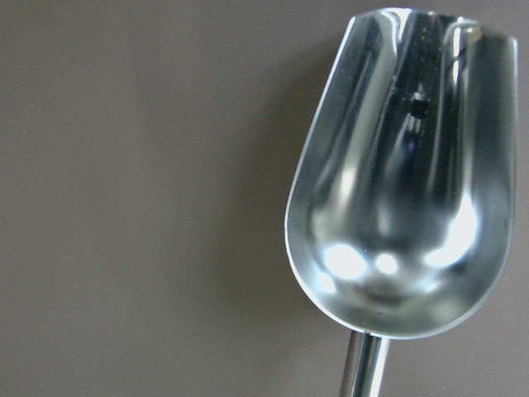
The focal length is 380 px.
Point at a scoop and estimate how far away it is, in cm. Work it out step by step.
Location: (399, 217)
Opposite edges: (290, 193), (511, 218)
Apparent size = √((511 − 290)² + (218 − 193)²) = 222 px
Actual size ≈ 9.2 cm
Depth = focal length × actual size / apparent size = 380 × 9.2 / 222 = 15.7 cm
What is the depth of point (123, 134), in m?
0.217
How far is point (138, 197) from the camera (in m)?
0.225
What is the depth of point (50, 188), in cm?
23.3
